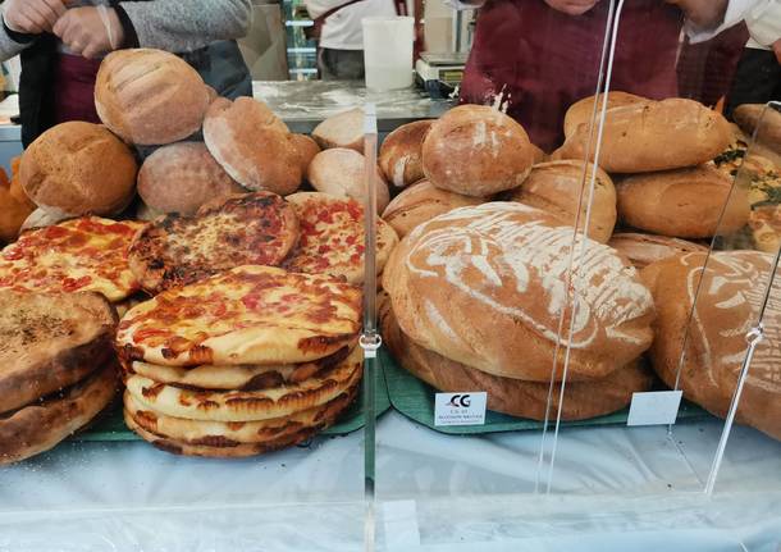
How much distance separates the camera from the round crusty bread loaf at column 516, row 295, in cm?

123.1cm

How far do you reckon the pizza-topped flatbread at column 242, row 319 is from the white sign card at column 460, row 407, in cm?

32.7cm

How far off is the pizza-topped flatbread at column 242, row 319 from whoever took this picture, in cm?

124.0cm

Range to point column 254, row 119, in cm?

124.2cm

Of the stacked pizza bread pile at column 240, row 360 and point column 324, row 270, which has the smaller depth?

the stacked pizza bread pile at column 240, row 360

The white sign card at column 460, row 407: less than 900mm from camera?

no

